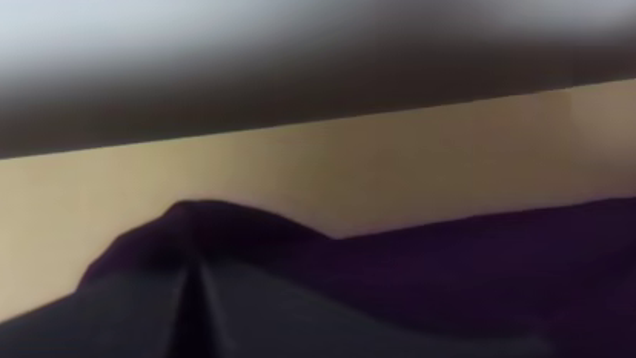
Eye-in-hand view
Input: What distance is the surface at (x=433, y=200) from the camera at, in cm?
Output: Estimated at 29.4 centimetres.
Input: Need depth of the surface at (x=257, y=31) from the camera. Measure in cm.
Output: I'd say 36.0 centimetres.
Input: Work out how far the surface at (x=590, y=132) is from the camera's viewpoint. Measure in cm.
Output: 36.3 centimetres, roughly.
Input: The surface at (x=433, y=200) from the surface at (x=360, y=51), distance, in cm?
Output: About 17.2 centimetres.
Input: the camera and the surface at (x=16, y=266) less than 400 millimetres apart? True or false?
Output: True.
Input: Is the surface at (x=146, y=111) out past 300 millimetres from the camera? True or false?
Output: True.
